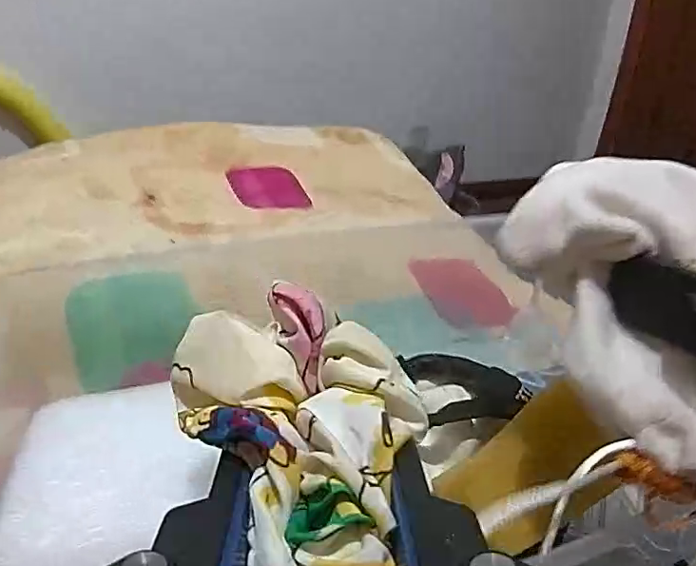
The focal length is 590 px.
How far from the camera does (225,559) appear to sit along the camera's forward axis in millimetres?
79

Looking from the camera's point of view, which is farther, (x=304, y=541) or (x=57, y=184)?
(x=57, y=184)

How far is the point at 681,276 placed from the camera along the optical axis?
0.113m

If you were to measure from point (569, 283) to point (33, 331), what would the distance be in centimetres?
19.1

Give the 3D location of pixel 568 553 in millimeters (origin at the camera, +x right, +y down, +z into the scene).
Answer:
(54, 64, 123)

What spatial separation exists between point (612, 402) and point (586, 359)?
12mm

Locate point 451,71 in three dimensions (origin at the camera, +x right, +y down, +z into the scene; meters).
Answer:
(0.329, -0.670, 1.752)

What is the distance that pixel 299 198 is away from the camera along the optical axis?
0.678 m

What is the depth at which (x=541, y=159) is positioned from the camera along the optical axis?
2195 mm

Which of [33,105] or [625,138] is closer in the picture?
[33,105]

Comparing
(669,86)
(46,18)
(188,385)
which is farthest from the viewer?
(669,86)

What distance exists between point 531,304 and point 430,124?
163.6 cm

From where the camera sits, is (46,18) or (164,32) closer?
(46,18)

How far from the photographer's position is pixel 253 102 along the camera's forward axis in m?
1.497

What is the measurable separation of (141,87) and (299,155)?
0.780 m

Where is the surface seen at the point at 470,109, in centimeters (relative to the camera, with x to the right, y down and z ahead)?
(41.2, -58.3, 187.8)

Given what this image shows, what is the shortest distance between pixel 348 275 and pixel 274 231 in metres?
0.366

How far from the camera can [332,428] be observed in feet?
0.346

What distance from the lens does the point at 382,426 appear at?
11.2cm

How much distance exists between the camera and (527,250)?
13.7 cm

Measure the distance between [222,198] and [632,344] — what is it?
56.7 centimetres

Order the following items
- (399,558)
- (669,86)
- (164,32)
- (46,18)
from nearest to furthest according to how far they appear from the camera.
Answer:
(399,558) < (46,18) < (164,32) < (669,86)

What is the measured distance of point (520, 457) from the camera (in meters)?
0.160
